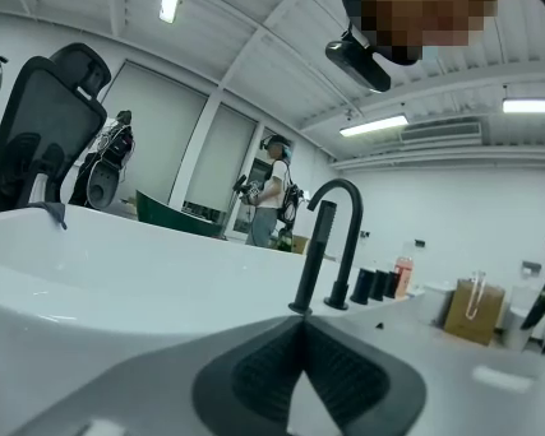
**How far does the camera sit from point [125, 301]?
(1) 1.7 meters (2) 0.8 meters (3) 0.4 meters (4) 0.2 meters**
4

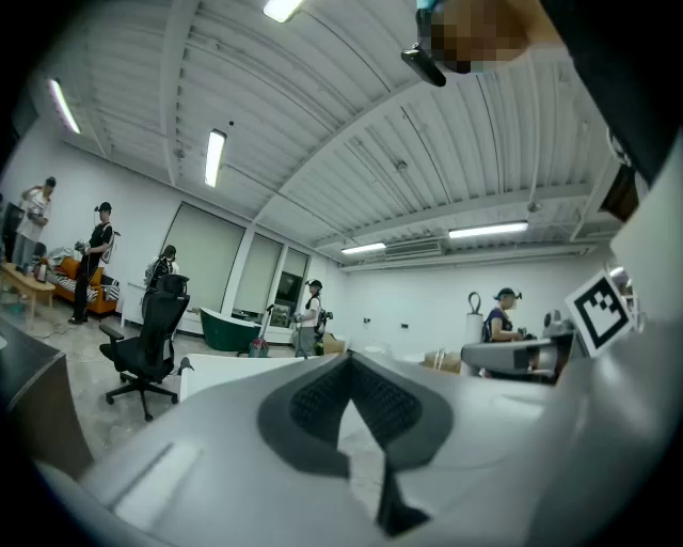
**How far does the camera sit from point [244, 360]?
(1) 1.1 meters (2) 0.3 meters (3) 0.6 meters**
1

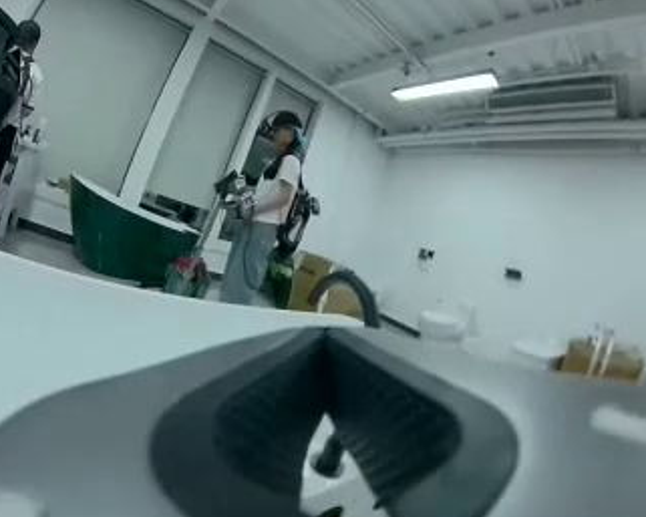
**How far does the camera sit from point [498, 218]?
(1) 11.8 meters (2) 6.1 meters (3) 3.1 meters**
3

